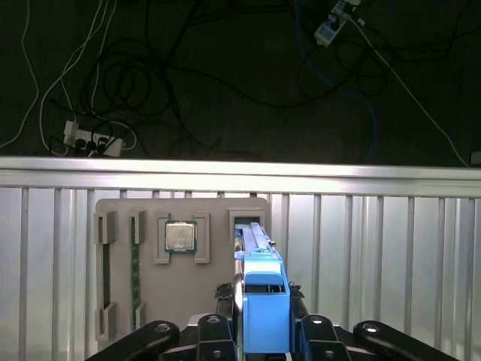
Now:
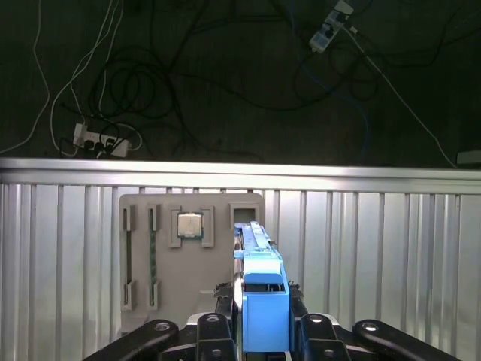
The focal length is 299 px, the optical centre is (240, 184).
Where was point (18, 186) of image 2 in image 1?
out of view
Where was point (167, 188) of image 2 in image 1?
[153, 191]
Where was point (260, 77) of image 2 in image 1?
[262, 71]
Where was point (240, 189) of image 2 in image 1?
[241, 192]
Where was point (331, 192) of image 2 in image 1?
[351, 196]
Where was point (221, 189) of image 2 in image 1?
[218, 193]
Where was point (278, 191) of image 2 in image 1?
[287, 195]
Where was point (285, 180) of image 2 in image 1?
[296, 182]
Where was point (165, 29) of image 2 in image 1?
[161, 21]
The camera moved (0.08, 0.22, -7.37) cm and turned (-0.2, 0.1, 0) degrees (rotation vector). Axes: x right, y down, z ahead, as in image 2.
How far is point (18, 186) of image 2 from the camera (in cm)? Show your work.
Same point in image 1: out of view, so can't triangulate
Estimated depth ≈ 42.6 cm
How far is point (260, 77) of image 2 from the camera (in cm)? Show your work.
Same point in image 1: (262, 71)
Lens distortion: small
Without the rotation = (262, 71) rotated by (0.2, -0.1, 0) degrees = (262, 70)
Shift in y = 70 − 77 = -7 px, too small to triangulate
Estimated depth ≈ 123.4 cm
